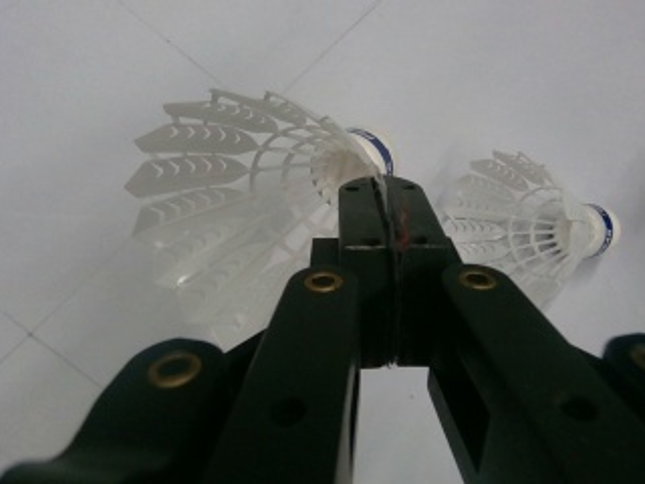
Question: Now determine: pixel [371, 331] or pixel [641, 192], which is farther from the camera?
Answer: pixel [641, 192]

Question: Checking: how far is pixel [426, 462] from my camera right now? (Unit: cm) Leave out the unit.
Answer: 16.8

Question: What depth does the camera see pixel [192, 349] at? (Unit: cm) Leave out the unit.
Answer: 6.5

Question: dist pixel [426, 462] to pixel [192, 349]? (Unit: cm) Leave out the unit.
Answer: 13.9

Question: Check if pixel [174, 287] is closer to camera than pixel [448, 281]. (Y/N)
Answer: N

